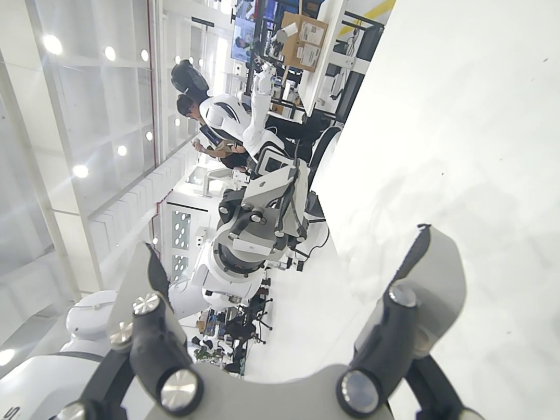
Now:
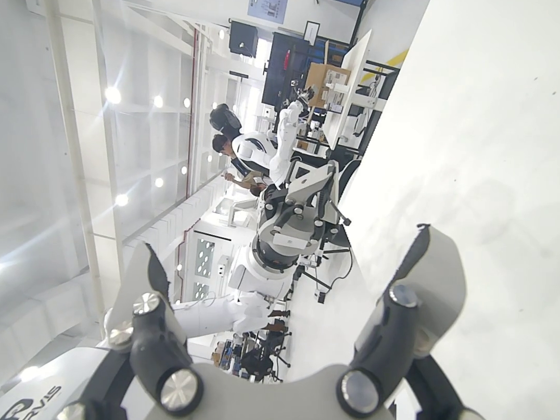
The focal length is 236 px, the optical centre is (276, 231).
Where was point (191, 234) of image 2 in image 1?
[165, 206]
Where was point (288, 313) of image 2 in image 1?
[268, 280]
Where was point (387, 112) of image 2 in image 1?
[369, 84]
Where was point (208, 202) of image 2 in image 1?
[180, 172]
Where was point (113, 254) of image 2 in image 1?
[79, 231]
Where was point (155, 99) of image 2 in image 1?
[106, 50]
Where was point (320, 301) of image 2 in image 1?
[299, 269]
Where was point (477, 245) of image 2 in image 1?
[464, 256]
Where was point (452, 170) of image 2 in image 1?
[440, 163]
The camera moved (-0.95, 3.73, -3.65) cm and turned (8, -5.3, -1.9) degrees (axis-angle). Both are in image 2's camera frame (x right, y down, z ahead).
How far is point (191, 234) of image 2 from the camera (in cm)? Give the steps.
Same point in image 1: (165, 206)
Lens distortion: small
Without the rotation = (165, 206) rotated by (-8, 5.3, 1.9) degrees = (191, 236)
Disparity in y = 236 - 234 = 2 px, too small to triangulate
Depth ≈ 559.9 cm
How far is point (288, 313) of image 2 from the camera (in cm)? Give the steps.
Same point in image 1: (268, 280)
Lens distortion: small
Without the rotation = (268, 280) rotated by (-8, 5.3, 1.9) degrees = (288, 316)
Disparity in y = 316 - 313 = 3 px, too small to triangulate
Depth ≈ 460.8 cm
